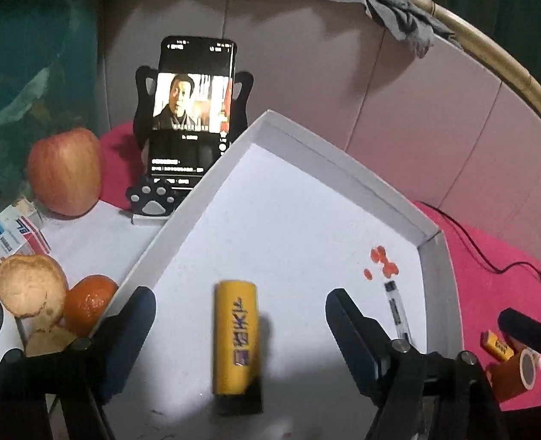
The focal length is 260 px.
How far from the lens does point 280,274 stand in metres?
0.185

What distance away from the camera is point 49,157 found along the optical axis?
160 millimetres

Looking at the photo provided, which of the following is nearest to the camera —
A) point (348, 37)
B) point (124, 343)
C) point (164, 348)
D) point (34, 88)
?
point (124, 343)

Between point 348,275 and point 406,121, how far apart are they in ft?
0.793

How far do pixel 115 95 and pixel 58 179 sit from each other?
0.252 meters

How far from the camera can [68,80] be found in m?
0.217

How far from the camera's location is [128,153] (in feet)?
0.972

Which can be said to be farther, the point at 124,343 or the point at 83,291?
the point at 83,291

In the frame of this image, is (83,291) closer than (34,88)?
Yes

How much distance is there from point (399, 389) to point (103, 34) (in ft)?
1.596

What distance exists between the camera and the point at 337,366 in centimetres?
15.7

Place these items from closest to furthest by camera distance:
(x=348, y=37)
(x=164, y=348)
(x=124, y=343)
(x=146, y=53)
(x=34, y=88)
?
1. (x=124, y=343)
2. (x=164, y=348)
3. (x=34, y=88)
4. (x=348, y=37)
5. (x=146, y=53)

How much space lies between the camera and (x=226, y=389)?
4.46 inches

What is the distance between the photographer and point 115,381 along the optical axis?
6.1 centimetres

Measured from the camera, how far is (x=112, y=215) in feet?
0.740

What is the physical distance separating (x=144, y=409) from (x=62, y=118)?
0.326m

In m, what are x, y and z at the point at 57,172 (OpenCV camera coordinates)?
(-0.177, -0.042, 0.166)

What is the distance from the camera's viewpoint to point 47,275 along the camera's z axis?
14.0 cm

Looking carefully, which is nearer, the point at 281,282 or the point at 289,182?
the point at 281,282

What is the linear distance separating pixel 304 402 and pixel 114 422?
10.9 centimetres

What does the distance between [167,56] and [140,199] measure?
0.460 ft

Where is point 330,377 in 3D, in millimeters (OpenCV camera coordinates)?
(42, 103, 150)

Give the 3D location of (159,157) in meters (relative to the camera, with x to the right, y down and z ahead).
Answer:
(-0.097, -0.056, 0.214)
